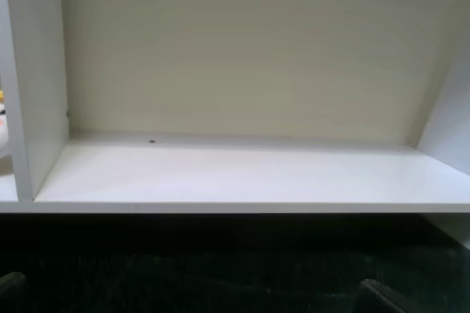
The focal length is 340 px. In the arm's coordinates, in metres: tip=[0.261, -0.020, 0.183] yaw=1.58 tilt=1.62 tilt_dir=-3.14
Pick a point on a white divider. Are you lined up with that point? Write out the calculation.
White divider: pixel (27, 20)
Spot straight below the gripper: below the picture
Error right in the picture ≈ -0.141 m
Error up in the picture ≈ 0.226 m
Picture right, in the arm's axes = (cos(yaw), sin(yaw)) = (cos(1.58), sin(1.58)) = (-0.009, 1.000)
Picture up, in the arm's axes = (-sin(yaw), cos(yaw)) = (-1.000, -0.009)
Move = error right * picture right + error up * picture up = -0.141 * (-0.009, 1.000) + 0.226 * (-1.000, -0.009) = (-0.225, -0.143) m
Goal = tip + move = (0.261, -0.020) + (-0.225, -0.143) = (0.036, -0.163) m
Distance to move = sqrt((-0.225)^2 + (-0.143)^2) = 0.267 m
Lined up (within 0.02 m)? 0.267 >= 0.02, so no
